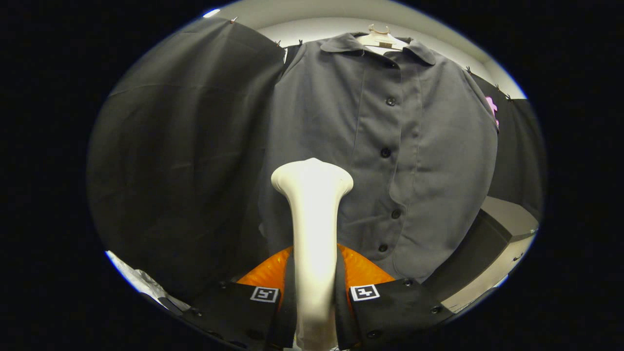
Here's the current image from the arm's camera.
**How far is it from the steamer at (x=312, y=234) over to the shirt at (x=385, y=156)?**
About 18.2 cm apart.

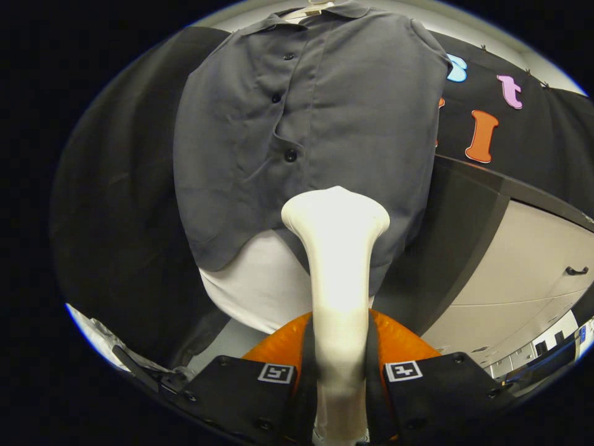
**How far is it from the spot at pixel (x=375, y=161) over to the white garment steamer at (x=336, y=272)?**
About 20.0 cm apart.

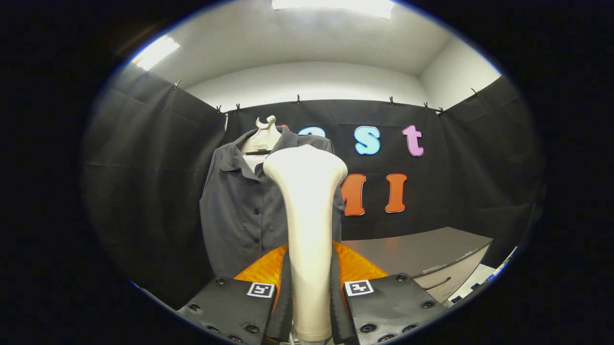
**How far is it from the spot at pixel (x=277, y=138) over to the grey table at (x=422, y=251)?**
About 66.3 cm apart.

